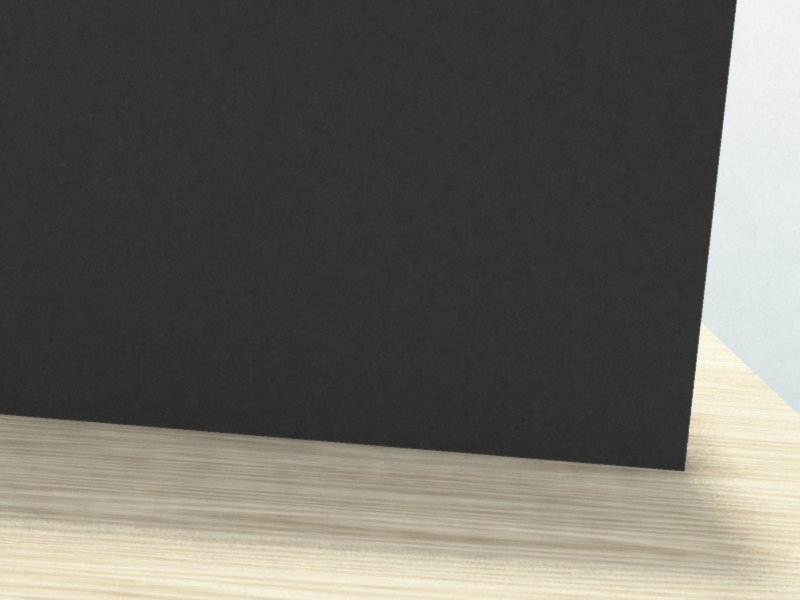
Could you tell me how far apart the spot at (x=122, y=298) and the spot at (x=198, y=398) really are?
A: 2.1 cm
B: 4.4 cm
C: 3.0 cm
B

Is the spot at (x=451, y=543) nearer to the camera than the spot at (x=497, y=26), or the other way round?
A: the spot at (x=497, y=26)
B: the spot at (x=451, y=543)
B

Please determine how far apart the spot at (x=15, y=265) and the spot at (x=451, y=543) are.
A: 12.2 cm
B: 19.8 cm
B

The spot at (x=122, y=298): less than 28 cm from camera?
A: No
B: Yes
A

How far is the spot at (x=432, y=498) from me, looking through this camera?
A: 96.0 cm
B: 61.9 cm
B

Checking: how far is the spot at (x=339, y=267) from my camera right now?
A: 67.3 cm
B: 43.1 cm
A

